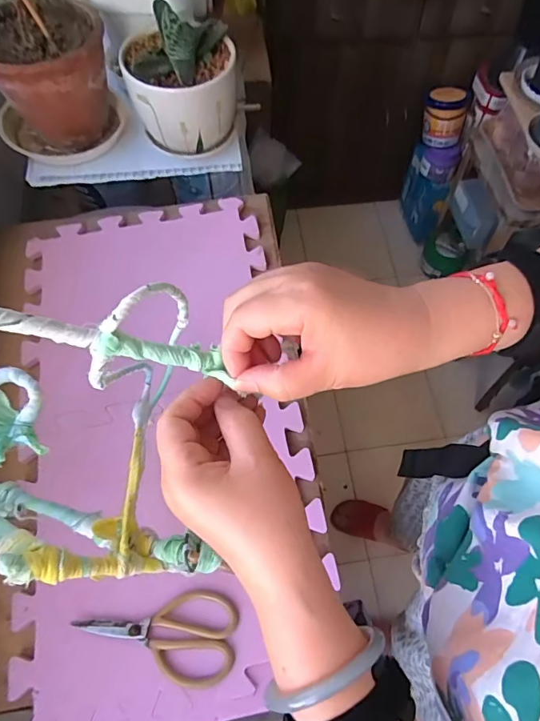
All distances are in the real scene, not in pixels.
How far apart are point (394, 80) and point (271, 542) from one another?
5.316 feet

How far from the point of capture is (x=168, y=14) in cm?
60.0

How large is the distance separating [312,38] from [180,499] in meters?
1.49

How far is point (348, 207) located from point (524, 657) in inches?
70.51

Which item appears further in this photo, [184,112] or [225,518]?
[184,112]

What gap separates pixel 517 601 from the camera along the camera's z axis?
0.809 feet

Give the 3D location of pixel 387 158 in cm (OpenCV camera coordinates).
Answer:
(43.5, -72.1, 172.9)

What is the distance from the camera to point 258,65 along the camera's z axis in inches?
55.10

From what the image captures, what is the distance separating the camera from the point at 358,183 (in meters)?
1.79

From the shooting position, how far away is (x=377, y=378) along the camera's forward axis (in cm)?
27.3

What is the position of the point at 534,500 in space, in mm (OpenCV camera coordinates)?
(161, 86, 267)

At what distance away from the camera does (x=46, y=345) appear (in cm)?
58.6

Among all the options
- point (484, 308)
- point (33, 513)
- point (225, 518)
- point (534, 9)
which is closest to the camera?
point (225, 518)

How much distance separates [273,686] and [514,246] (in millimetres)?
1532

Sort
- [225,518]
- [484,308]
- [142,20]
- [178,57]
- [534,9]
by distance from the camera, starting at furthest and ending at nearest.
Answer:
1. [534,9]
2. [142,20]
3. [178,57]
4. [484,308]
5. [225,518]

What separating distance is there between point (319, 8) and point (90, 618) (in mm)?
1483

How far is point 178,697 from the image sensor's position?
1.276 ft

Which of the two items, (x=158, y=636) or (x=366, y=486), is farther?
(x=366, y=486)

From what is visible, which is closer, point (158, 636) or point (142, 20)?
point (158, 636)

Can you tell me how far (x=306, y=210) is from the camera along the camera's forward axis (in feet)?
6.09

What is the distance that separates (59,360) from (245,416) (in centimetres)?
38.8

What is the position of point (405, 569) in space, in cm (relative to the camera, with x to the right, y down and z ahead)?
(34.1, 52.8, 110.4)

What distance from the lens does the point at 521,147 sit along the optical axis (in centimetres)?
121.0
